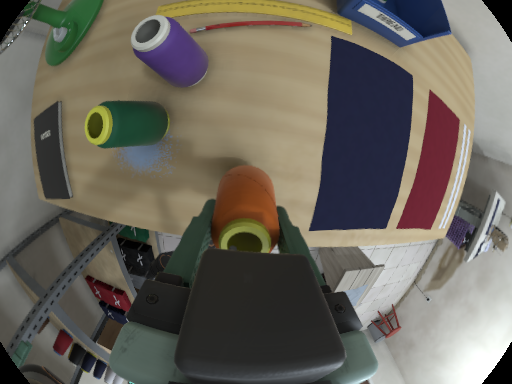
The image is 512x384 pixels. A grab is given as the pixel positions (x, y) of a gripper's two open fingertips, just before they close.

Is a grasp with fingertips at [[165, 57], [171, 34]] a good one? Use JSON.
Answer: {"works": false, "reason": "too_narrow"}

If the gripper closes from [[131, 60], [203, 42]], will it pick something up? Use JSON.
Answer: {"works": true}

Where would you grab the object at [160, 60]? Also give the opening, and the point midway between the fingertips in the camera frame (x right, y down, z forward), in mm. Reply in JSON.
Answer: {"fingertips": [[141, 75], [195, 25]], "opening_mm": 68, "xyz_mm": [-81, -131, 112]}

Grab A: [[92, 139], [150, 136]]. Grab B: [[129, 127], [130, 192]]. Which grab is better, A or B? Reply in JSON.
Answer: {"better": "A", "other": "finger_hits_object"}

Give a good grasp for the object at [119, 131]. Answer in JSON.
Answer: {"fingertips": [[120, 157], [124, 90]]}

